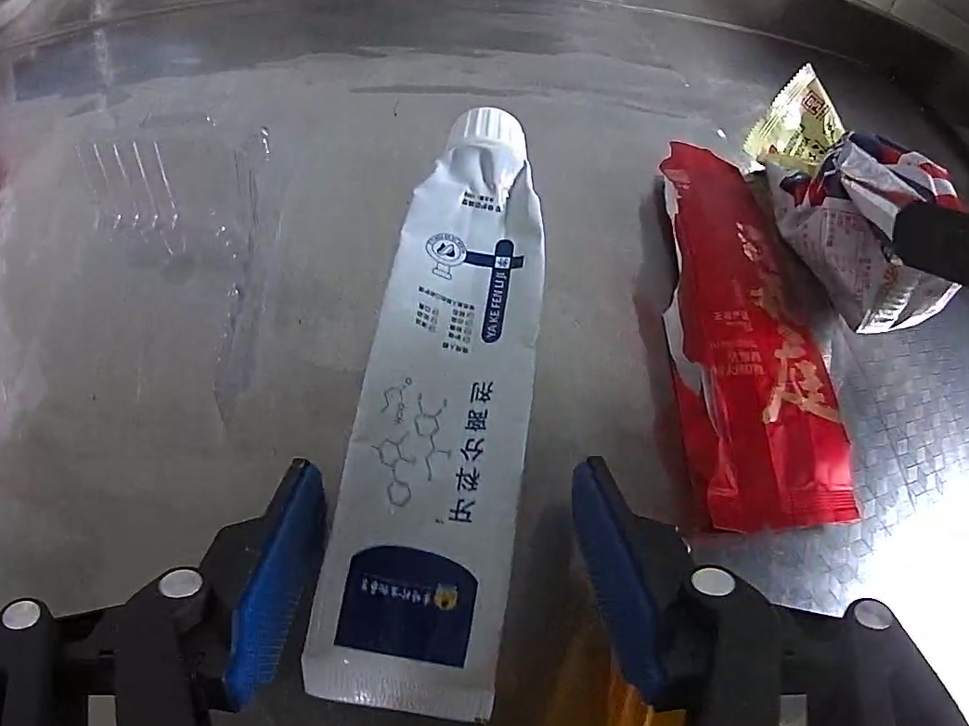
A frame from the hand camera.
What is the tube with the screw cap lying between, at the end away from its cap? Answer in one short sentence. It is lying between the two blue-padded gripper fingers.
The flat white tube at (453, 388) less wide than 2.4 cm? No
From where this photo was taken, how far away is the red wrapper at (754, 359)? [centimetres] 14.1 cm
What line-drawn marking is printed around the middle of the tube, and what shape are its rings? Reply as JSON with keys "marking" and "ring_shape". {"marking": "chemical structure diagrams", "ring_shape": "hexagon"}
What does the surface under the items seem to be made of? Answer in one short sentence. It seems to be made of metal, probably stainless steel.
